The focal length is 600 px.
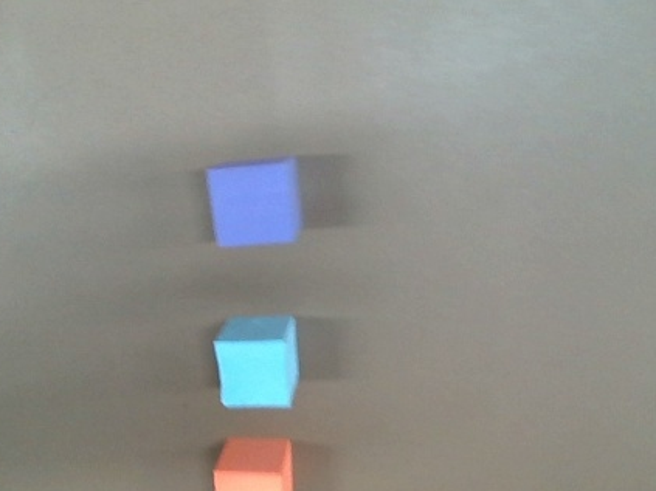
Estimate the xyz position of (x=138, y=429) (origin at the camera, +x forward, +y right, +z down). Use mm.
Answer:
(576, -188, 184)

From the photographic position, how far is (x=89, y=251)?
0.534 m

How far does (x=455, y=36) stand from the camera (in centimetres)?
47.0

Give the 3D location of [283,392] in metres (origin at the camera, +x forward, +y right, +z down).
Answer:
(0.486, -0.037, 0.122)

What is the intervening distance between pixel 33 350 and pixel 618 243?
0.536 meters

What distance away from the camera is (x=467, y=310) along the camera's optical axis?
52.1 centimetres

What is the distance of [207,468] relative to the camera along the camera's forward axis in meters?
0.581

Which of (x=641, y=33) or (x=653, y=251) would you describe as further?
(x=653, y=251)

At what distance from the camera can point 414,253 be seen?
1.682 ft

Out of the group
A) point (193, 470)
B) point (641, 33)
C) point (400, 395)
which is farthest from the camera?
point (193, 470)

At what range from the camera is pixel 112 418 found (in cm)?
57.5

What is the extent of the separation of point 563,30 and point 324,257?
251mm

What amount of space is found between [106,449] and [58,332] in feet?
0.434

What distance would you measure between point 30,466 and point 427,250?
1.524 feet

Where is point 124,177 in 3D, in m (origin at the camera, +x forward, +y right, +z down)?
(0.515, -0.175, -0.058)

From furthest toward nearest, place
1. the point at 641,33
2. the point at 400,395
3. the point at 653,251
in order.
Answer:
1. the point at 400,395
2. the point at 653,251
3. the point at 641,33

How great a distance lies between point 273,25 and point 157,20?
3.65 inches

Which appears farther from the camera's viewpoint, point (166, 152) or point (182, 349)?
point (182, 349)

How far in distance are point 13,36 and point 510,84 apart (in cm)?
40.0

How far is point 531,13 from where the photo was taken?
46.3 centimetres

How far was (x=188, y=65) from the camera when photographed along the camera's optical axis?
489 millimetres

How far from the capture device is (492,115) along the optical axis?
1.579 ft

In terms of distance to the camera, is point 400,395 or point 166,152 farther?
point 400,395
